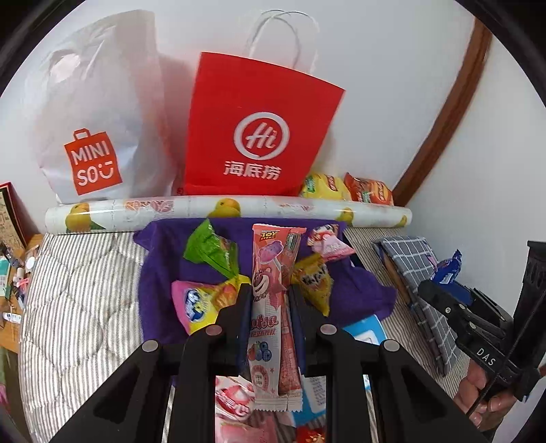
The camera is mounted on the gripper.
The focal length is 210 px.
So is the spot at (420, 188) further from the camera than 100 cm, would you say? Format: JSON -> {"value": false}
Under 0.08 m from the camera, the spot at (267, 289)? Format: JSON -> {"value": false}
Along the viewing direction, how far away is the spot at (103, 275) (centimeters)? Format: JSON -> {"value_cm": 22.7}
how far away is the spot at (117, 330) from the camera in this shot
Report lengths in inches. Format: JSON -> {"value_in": 7.4}
